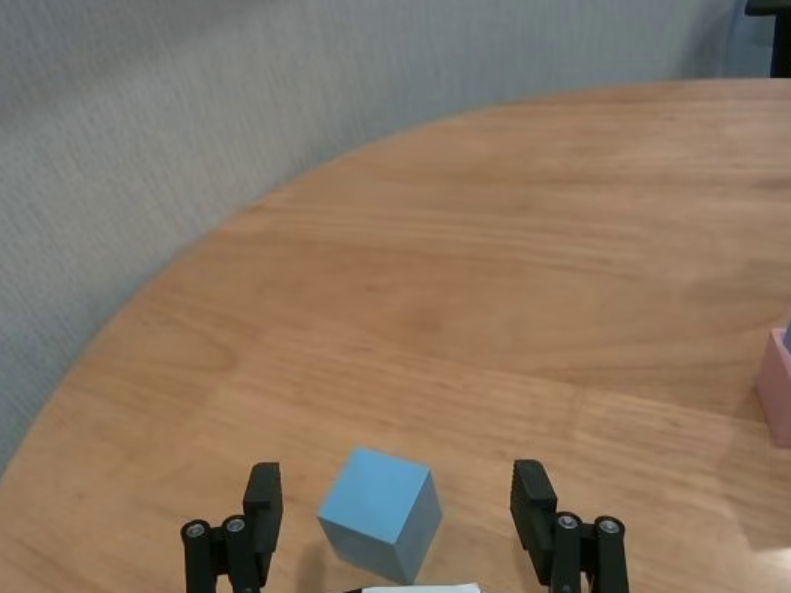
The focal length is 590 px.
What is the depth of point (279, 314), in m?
0.332
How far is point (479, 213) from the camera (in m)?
0.360
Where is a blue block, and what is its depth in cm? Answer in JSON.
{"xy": [381, 515], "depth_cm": 19.0}
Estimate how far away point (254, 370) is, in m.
0.302
